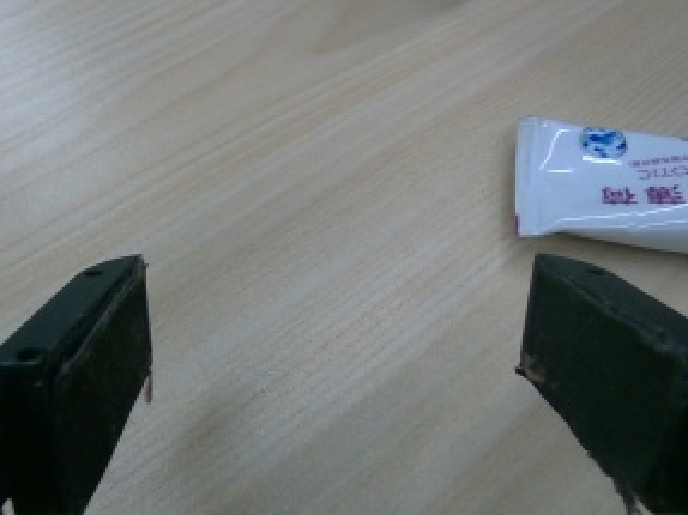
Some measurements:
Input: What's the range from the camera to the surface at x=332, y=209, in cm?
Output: I'd say 15.4 centimetres.
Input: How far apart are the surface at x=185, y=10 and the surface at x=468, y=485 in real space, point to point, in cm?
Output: About 19.6 centimetres apart.
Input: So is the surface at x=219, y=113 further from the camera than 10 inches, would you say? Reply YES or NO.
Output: NO
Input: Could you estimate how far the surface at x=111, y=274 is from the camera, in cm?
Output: 8.7 centimetres.
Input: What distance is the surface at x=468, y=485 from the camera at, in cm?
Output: I'd say 11.7 centimetres.
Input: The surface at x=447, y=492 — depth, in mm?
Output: Roughly 115 millimetres.
